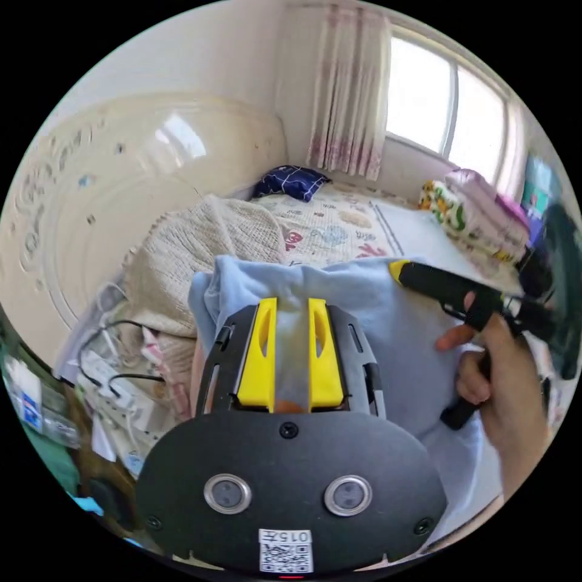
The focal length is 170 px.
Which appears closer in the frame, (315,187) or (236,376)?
(236,376)

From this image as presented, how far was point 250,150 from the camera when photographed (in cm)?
90.6

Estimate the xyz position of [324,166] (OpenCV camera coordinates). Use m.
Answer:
(0.312, -1.265, 1.353)

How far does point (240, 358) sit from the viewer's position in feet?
0.25

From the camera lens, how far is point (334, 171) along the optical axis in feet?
4.52

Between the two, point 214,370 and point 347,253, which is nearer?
point 214,370

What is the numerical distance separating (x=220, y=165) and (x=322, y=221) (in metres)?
0.66

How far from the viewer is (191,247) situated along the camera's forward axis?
0.36 metres

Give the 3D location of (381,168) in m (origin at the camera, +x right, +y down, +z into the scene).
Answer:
(0.853, -1.233, 1.234)

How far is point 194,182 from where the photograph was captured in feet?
2.04

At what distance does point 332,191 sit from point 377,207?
385mm

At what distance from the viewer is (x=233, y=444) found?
40 millimetres

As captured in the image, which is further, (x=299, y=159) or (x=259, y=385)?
(x=299, y=159)

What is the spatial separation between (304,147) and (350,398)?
1.97m

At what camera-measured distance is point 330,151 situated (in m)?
1.21

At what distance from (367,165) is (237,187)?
1.17 meters

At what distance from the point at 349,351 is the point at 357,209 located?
105.2 cm

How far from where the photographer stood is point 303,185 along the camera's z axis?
0.94 m

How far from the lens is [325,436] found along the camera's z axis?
4.3cm

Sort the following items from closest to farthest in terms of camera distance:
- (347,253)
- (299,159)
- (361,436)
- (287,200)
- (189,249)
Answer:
1. (361,436)
2. (189,249)
3. (347,253)
4. (287,200)
5. (299,159)

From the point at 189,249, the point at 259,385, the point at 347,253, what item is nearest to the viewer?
the point at 259,385

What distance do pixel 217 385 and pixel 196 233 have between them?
0.42 meters

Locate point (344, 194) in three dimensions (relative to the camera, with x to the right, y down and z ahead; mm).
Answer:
(395, -772, 1123)
